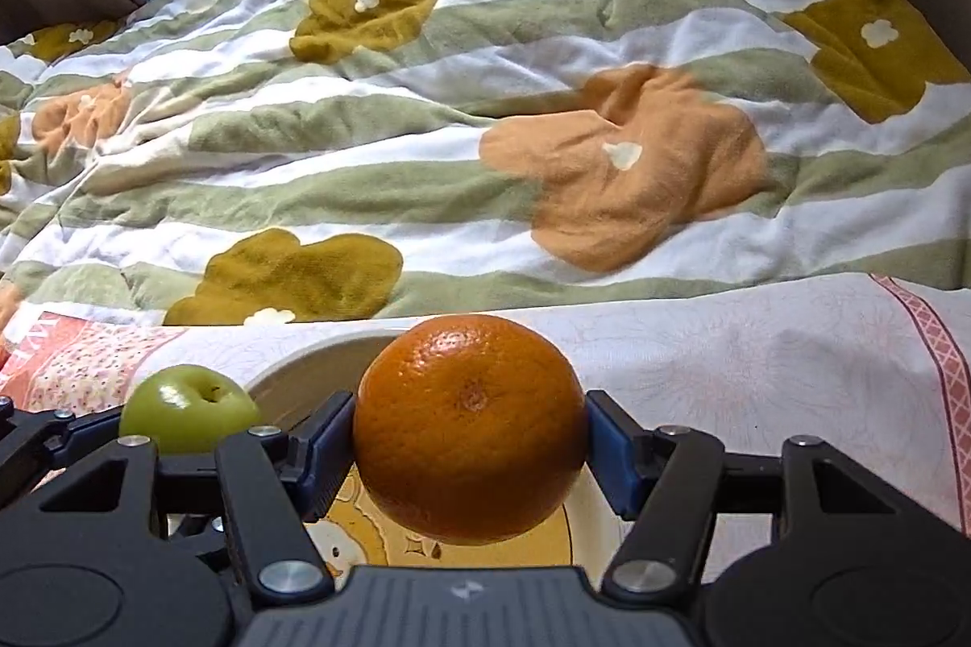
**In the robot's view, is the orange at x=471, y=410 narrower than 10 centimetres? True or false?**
true

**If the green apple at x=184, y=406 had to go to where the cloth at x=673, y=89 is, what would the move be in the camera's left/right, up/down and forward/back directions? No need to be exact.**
right by 31 centimetres / up by 23 centimetres / forward by 41 centimetres

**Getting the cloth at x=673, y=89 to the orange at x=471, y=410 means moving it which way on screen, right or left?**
left

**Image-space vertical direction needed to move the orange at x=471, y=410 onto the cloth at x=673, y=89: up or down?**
up

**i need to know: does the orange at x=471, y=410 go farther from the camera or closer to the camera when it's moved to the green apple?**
farther

